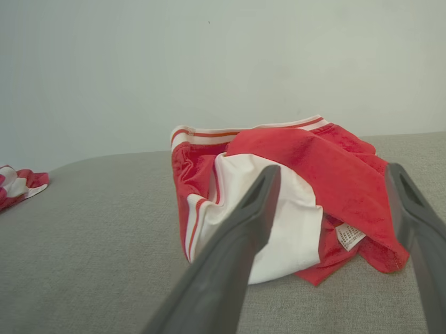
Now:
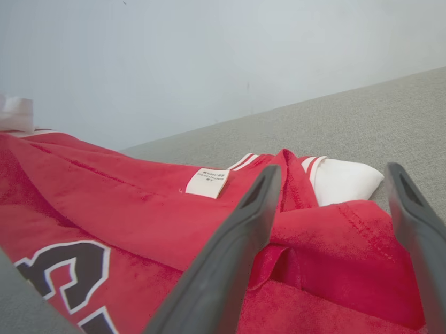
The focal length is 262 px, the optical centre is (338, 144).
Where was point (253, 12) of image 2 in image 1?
[319, 47]
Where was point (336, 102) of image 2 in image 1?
[385, 146]
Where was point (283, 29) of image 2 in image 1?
[343, 66]
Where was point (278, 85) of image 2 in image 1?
[327, 115]
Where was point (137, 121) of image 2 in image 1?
[193, 124]
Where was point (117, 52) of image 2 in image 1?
[192, 61]
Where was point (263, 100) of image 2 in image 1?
hidden
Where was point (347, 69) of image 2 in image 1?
[394, 111]
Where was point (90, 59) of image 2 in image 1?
[168, 63]
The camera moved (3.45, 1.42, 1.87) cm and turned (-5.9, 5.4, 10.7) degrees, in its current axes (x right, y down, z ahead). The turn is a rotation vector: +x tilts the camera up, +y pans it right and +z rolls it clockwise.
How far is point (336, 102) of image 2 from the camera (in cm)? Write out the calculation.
Same point in image 1: (385, 146)
Lens distortion: small
With the camera's turn undone = (385, 146) rotated by (5.9, -5.4, -10.7) degrees = (357, 113)
Shift in x = 357 - 336 = 21 px
Pixels from centre = 357 - 338 = 19 px
Depth = (focal length · move right - pixels from centre · move ahead) / shift = (262 · 3.45 - 19 · 1.87) / 21 = (903.9 - 35.53) / 21 = 868.37 / 21 = 41.4 cm
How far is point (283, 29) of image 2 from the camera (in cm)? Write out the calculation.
Same point in image 1: (343, 66)
Lens distortion: small
With the camera's turn undone = (343, 66) rotated by (5.9, -5.4, -10.7) degrees = (300, 38)
Shift in x = 300 - 283 = 17 px
Pixels from centre = 300 - 338 = -38 px
Depth = (focal length · move right - pixels from centre · move ahead) / shift = (262 · 3.45 - (-38) · 1.87) / 17 = (903.9 - (-71.06)) / 17 = 974.96 / 17 = 57.4 cm
